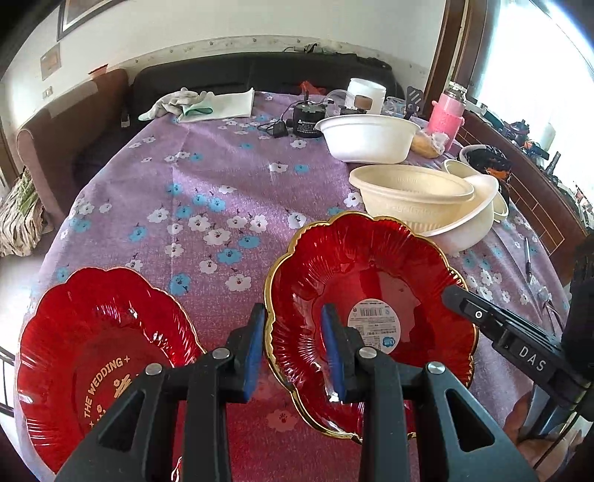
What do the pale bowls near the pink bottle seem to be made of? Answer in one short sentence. They seem to be made of plastic.
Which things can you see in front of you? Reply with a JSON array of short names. ["red scalloped dishes", "purple floral tablecloth", "white and cream bowls", "pink bottle", "folded cloths", "dark sofa"]
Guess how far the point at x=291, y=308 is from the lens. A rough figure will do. Approximately 0.13 metres
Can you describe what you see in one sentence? Two shiny red scalloped dishes with gold rims sit on a purple floral tablecloth in front of my gripper, with pale bowls, a pink bottle and other items further back and a dark sofa behind the table.
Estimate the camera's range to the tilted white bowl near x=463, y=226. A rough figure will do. Approximately 0.17 metres
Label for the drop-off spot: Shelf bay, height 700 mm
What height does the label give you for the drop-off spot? 700 mm
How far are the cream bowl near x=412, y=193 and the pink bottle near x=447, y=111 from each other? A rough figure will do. Approximately 0.44 metres
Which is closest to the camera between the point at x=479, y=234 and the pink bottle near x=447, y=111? The point at x=479, y=234
